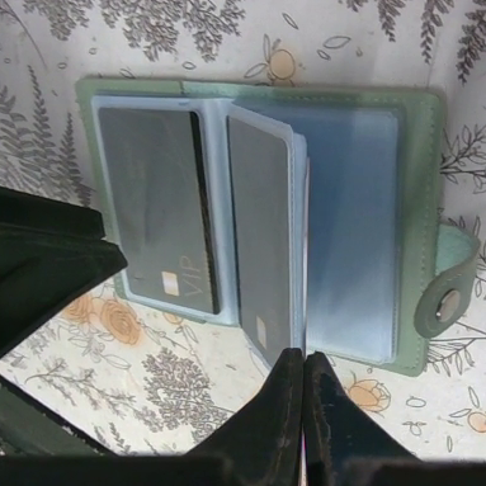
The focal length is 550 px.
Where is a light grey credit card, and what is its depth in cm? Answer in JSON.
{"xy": [151, 137], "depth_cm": 21.6}
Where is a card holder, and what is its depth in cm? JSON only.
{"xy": [345, 239], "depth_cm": 19.2}
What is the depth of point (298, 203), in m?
0.162
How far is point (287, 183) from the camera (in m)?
0.161
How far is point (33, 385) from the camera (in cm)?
37.8
